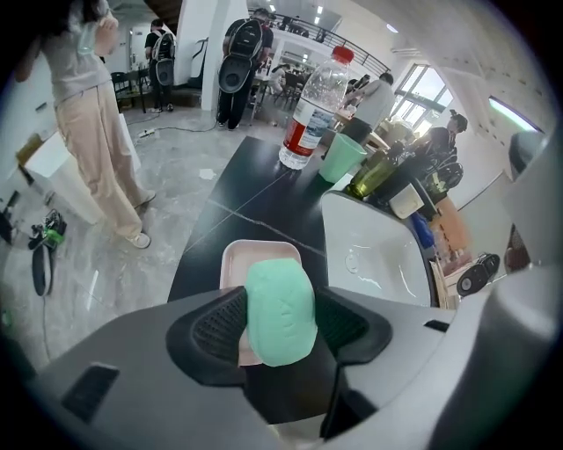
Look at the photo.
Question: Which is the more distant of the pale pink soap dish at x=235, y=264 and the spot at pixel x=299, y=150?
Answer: The spot at pixel x=299, y=150

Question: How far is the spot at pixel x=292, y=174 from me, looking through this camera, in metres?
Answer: Approximately 0.26 m

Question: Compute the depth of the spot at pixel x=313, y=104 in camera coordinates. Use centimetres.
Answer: Approximately 16 cm

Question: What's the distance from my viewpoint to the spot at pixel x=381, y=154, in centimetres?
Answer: Approximately 24 cm

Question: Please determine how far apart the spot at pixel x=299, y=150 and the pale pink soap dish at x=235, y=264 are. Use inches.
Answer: Approximately 9 in

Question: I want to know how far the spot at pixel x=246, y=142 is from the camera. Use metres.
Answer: Approximately 0.28 m

